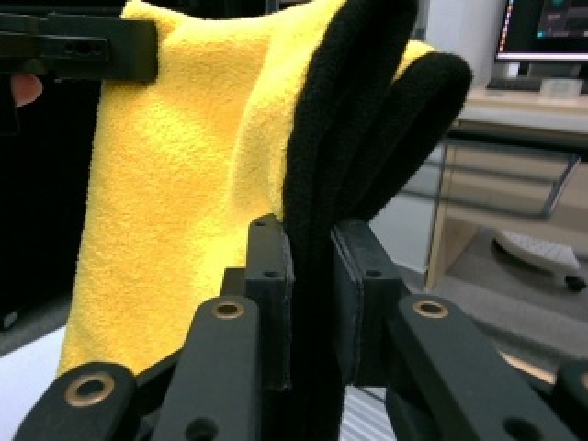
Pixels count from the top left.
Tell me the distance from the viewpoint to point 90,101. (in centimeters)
About 143.4 centimeters

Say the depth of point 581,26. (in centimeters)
About 138.0 centimeters

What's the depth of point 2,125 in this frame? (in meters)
About 0.169 meters

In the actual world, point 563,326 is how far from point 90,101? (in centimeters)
About 185.8 centimeters

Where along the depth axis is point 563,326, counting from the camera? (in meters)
About 1.418 meters

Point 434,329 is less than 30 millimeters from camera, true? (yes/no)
No

